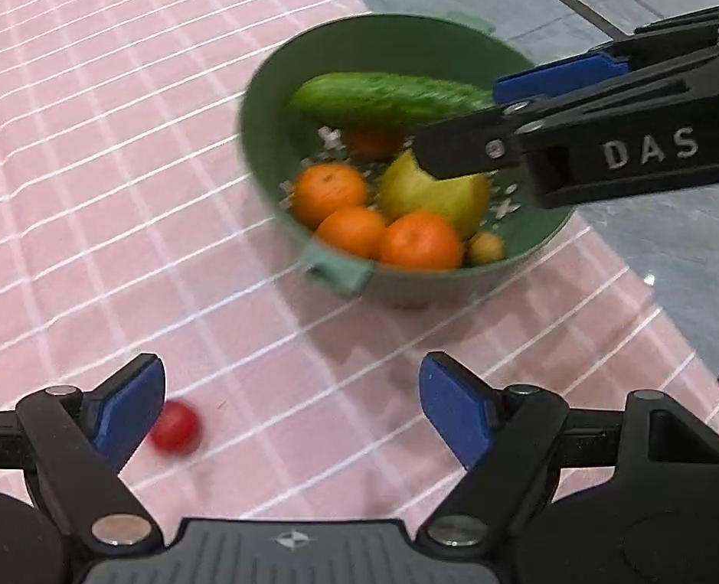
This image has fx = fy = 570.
> Estimate the real-world distance between the point at (x=135, y=263) and the point at (x=670, y=9). Use centimeters. Number only.
141.8
> Estimate the real-world distance between the point at (x=590, y=242) and the point at (x=204, y=288). Use centimeters. Number only.
24.2
> Estimate the real-world distance between the point at (x=326, y=60) and the point at (x=592, y=130). Use centimeters. Number only.
25.5
